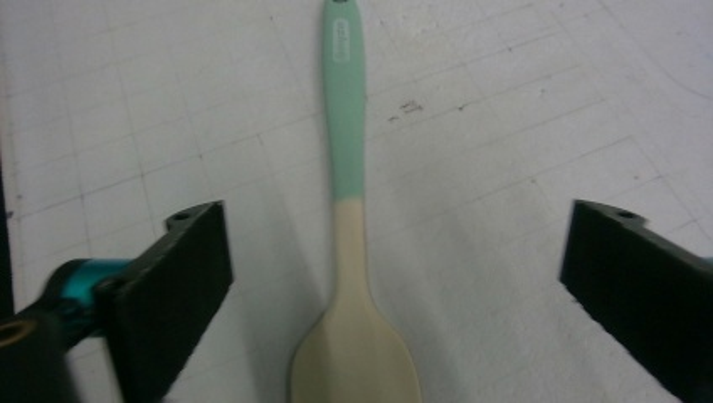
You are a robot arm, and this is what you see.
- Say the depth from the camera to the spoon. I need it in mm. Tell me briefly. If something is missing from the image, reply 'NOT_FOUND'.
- Close to 132 millimetres.
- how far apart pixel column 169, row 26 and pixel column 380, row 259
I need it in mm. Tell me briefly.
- Best guess: 145 millimetres.
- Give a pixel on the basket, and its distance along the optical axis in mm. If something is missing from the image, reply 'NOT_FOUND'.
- NOT_FOUND
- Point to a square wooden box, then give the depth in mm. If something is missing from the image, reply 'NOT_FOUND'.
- NOT_FOUND
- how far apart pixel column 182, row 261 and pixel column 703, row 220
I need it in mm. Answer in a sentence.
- The distance is about 180 millimetres.
